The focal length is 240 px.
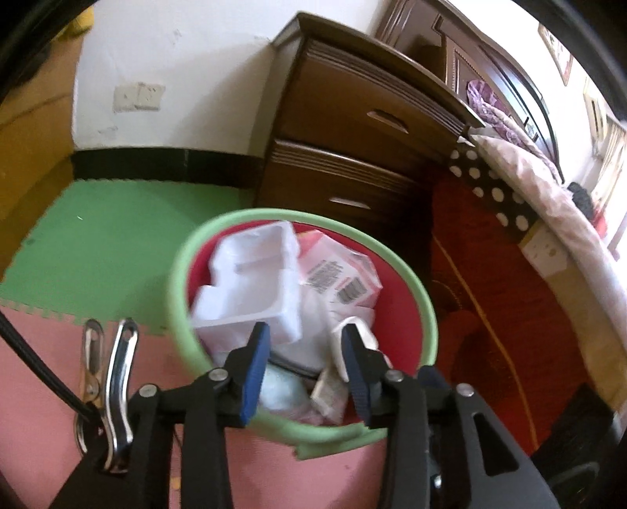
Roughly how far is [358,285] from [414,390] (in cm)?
20.5

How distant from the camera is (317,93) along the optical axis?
1.028ft

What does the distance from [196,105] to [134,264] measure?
0.50m

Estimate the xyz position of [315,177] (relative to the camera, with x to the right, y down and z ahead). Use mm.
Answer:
(24, -171, 437)

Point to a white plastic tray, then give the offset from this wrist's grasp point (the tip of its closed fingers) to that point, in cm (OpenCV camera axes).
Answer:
(251, 286), offset (-4.1, -1.9, 5.9)

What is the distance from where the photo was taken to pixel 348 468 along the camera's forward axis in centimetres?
29.1

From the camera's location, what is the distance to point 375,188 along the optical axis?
48.1 centimetres

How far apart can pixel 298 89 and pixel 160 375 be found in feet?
1.67

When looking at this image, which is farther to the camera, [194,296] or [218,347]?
[194,296]

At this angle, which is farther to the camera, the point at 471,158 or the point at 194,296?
the point at 471,158

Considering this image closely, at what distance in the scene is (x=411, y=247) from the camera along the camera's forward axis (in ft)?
1.96

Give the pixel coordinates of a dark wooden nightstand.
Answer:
[353, 133]

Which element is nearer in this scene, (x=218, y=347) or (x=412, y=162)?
(x=218, y=347)

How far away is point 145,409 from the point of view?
0.06m

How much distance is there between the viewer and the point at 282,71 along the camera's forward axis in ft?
1.10

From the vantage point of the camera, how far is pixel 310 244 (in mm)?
251

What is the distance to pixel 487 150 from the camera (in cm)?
32.5

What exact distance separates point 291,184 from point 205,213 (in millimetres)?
321

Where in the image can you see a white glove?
(363, 330)

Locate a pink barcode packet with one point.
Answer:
(339,274)

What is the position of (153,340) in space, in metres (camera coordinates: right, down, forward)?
(-0.262, 0.129, 0.348)

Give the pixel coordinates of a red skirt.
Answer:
(510, 298)
